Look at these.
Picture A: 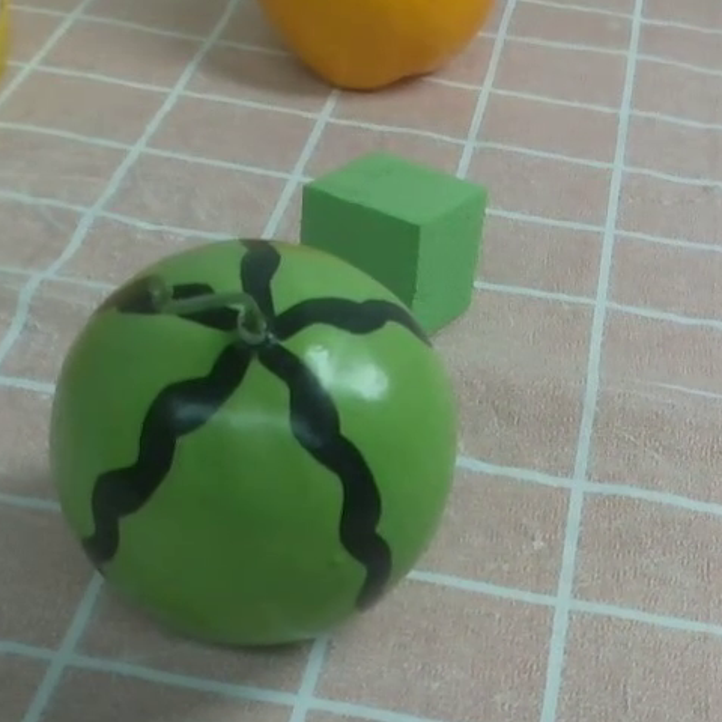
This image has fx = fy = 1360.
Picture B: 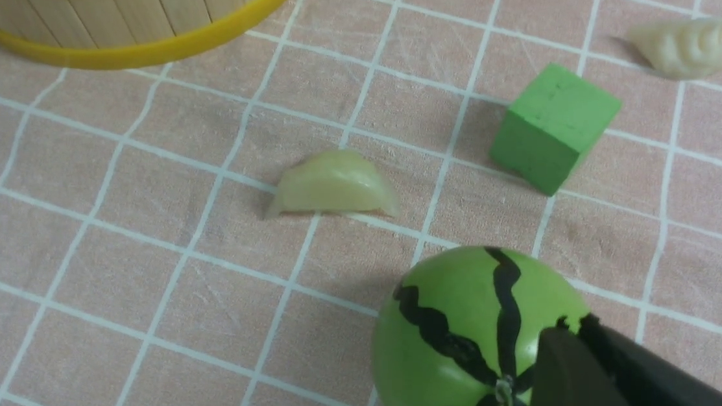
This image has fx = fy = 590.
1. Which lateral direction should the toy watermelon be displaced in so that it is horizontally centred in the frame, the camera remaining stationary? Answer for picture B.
Left.
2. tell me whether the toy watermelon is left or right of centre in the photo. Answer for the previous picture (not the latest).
Left.
